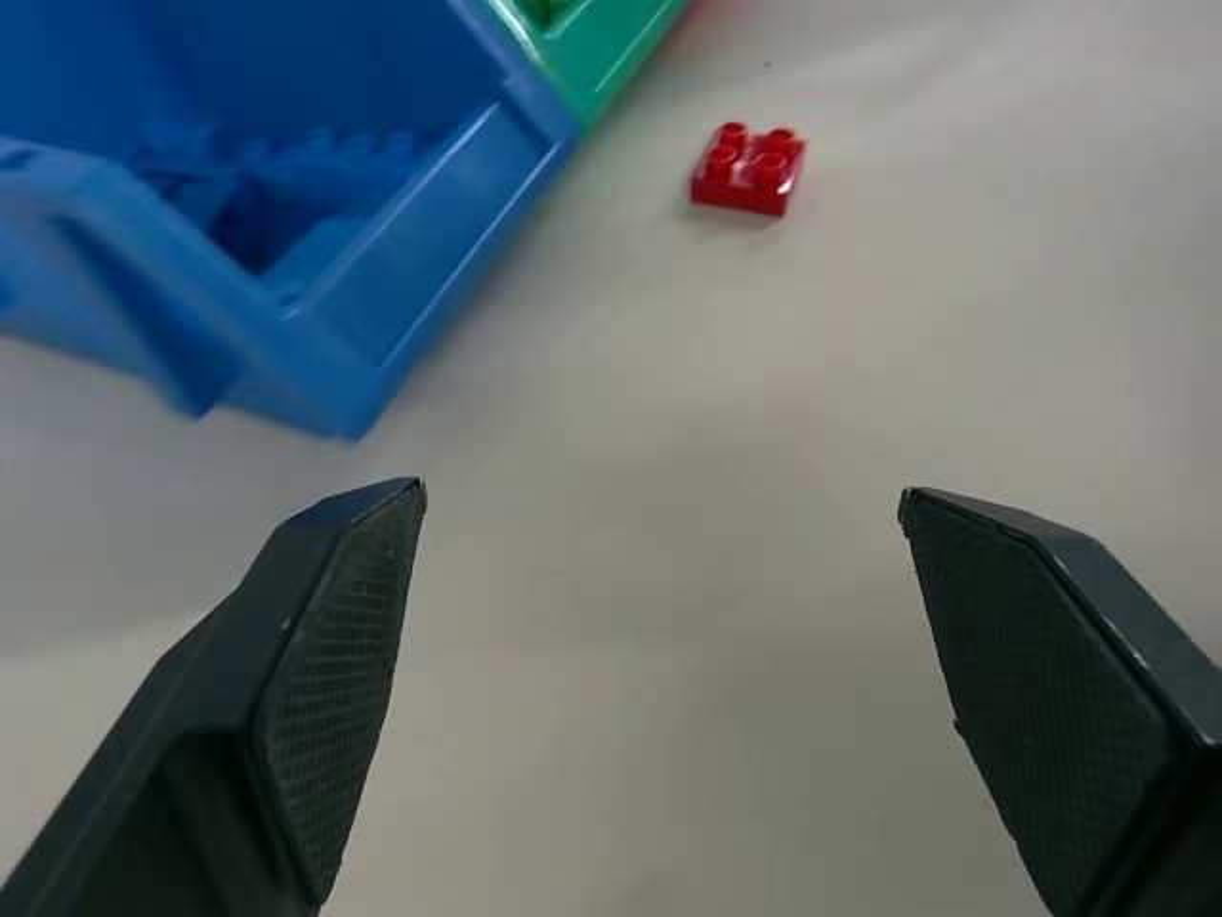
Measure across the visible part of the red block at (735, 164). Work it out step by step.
Real size ≈ 3.2 cm
Edges: (701, 159), (797, 175)
Size in pixels = √((797 − 701)² + (175 − 159)²) = 97 px
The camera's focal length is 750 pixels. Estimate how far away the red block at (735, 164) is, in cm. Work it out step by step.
Depth = focal length × real size / size in pixels = 750 × 3.2 / 97 = 24.7 cm
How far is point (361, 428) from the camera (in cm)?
16.9
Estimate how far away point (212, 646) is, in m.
0.062
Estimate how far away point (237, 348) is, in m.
0.160
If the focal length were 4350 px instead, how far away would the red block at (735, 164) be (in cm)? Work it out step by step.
Depth = focal length × real size / size in pixels = 4350 × 3.2 / 97 = 143.5 cm
